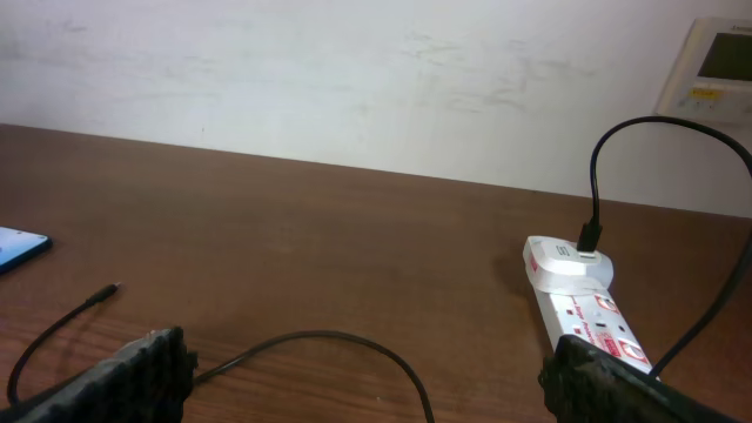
Euclidean distance, fingertips → the phone at (x=21, y=244)? Tell me briefly. Answer: It measures 0.448 m.
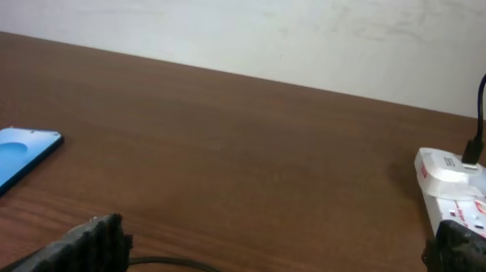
Euclidean distance, fingertips → the phone at (x=6, y=155)? Tell me briefly. Answer: It measures 0.386 m.
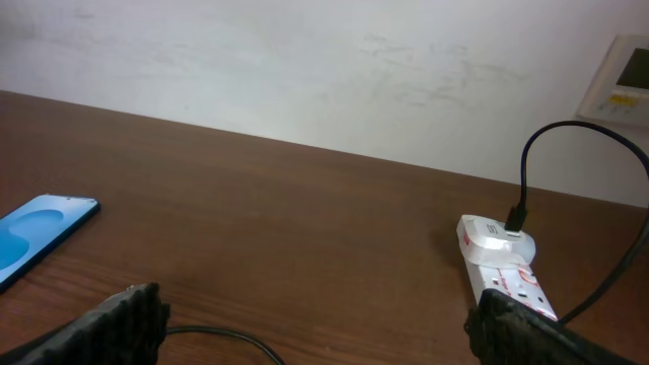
Euclidean distance, fingertips → the phone at (x=39, y=224)? Tell me briefly. Answer: It measures 0.386 m.
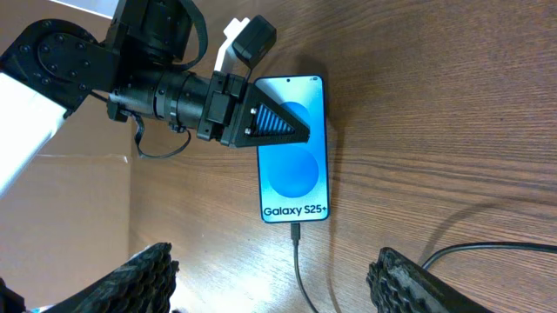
Euclidean distance, fingertips → the phone at (x=291, y=162)? Tell me briefly. Answer: It measures 0.205 m.
